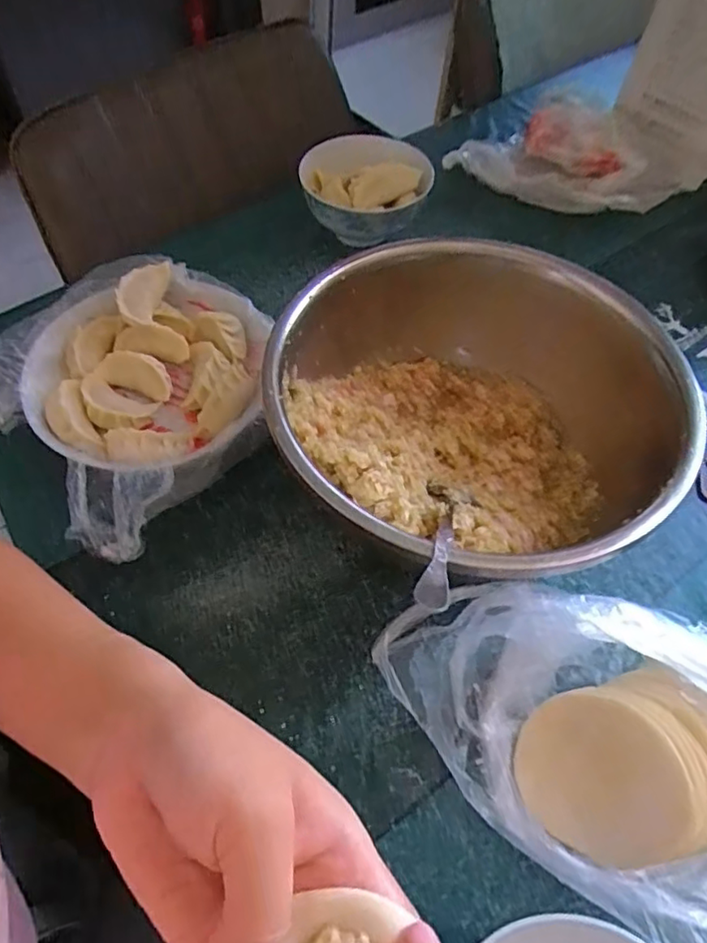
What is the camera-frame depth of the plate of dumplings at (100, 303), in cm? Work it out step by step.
Edge pixels: (22, 366), (262, 366)
Real size across the view ≈ 18.9 cm
Size in the image = 262 − 22 = 240 px
Focal length ≈ 600 px
Depth = focal length × real size ÷ size in the image = 600 × 18.9 ÷ 240 = 47.2 cm
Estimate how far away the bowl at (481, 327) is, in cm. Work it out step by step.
Edge pixels: (264, 413), (706, 415)
Real size across the view ≈ 29.8 cm
Size in the image = √((706 − 264)² + (415 − 413)²) = 442 px
Depth = focal length × real size ÷ size in the image = 600 × 29.8 ÷ 442 = 40.5 cm
